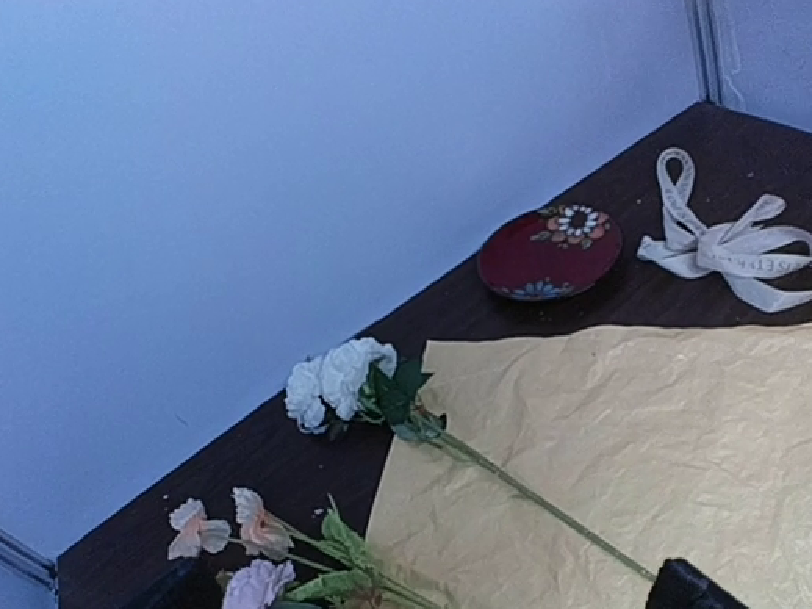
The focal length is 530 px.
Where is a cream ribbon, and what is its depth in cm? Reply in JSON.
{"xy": [736, 249], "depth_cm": 43.4}
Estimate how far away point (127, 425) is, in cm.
50.9
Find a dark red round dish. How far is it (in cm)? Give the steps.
Location: (548, 254)
Endpoints: (483, 278), (618, 230)
Size in the image = √((618 - 483)² + (278 - 230)²) = 143 px
Real size ≈ 15.3 cm
Distance = focal length · real size / size in the image = 530 · 15.3 / 143 = 56.7 cm
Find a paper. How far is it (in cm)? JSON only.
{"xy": [747, 453], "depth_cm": 32.1}
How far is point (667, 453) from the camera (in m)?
0.349
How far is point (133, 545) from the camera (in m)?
0.477
